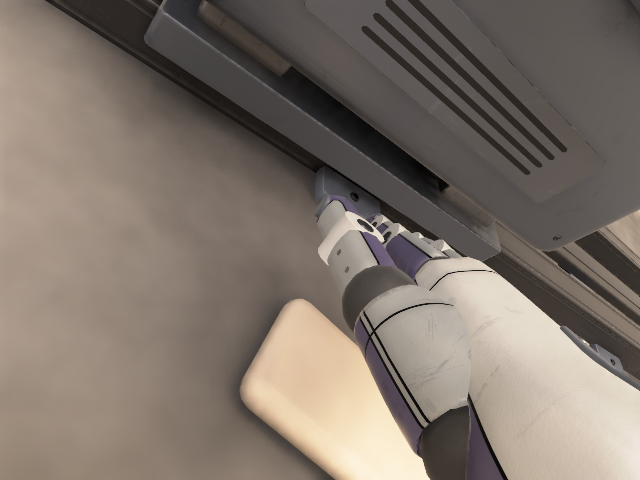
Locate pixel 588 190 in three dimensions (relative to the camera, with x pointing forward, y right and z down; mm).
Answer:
(297, 174, -32)

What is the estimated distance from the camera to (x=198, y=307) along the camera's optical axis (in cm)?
23.0

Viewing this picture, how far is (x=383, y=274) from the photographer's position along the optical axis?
0.124 metres

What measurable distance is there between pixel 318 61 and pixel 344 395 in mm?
172

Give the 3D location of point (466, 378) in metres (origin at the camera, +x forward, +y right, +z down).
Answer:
(0.093, 0.030, 0.028)

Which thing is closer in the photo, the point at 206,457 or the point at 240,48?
the point at 206,457

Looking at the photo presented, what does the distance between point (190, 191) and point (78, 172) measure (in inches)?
2.33

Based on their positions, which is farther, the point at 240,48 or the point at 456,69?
the point at 240,48

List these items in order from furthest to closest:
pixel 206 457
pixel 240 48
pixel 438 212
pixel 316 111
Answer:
pixel 438 212 > pixel 316 111 > pixel 240 48 > pixel 206 457

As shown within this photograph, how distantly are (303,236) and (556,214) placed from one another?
17.5cm

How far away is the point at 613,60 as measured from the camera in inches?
9.02

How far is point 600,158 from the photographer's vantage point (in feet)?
0.903

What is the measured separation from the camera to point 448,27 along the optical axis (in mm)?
219

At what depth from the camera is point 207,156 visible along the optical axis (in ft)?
0.939

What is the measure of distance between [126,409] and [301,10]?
19.3 cm

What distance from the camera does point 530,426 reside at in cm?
7.5

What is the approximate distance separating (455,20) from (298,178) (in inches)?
6.13

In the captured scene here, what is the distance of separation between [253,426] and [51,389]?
8.9 cm

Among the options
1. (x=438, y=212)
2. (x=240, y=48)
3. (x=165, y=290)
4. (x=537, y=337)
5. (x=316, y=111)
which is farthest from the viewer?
(x=438, y=212)

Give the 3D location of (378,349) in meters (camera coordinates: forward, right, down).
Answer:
(0.110, 0.014, 0.026)

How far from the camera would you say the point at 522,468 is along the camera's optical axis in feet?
0.236

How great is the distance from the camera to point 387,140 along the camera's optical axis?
33.7 centimetres

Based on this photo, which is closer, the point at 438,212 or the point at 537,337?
the point at 537,337
